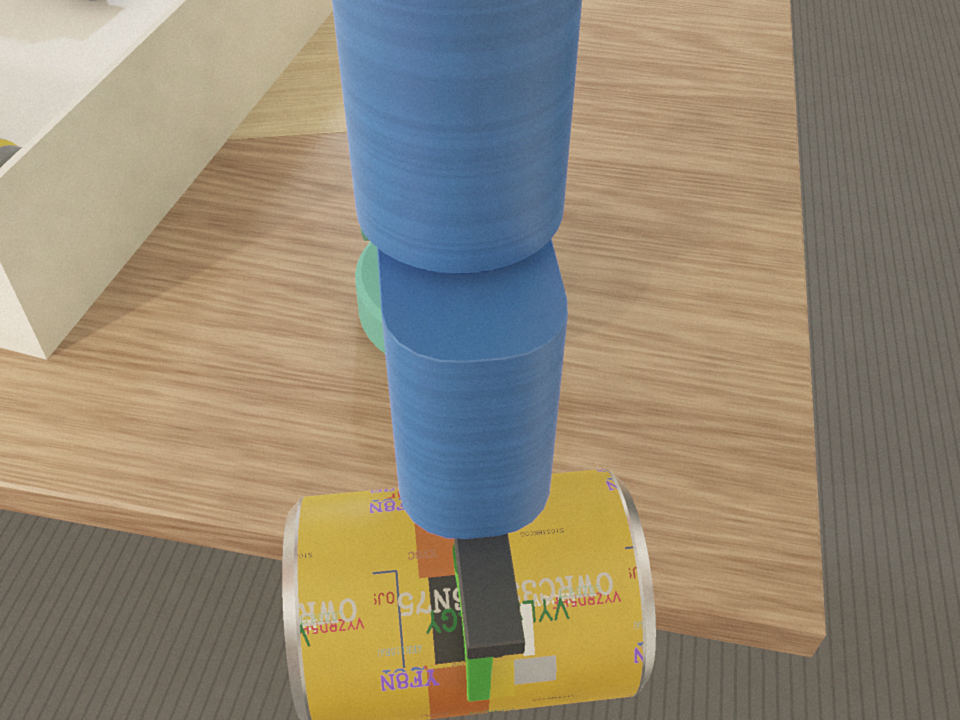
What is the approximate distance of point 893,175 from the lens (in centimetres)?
184.3

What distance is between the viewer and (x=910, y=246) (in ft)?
5.594

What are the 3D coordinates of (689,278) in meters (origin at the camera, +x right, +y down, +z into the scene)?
(0.141, -0.055, 0.639)

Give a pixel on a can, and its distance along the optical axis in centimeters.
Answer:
[407, 616], 27.7 centimeters

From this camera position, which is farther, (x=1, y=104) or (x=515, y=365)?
(x=1, y=104)

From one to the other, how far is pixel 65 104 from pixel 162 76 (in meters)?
0.173

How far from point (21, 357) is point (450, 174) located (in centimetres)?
49.8

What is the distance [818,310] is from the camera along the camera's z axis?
1.592 meters

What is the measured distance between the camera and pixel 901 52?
2.146m

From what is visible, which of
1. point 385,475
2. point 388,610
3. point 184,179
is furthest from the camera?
point 184,179

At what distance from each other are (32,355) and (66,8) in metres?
0.424

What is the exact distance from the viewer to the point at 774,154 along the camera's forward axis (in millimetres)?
733

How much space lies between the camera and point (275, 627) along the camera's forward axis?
1196 millimetres

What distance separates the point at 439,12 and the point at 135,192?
537 millimetres

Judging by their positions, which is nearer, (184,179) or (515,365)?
(515,365)

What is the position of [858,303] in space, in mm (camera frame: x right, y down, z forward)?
(638, -95, 1605)

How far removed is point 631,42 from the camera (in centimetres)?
83.9

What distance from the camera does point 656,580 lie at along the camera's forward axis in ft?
1.602
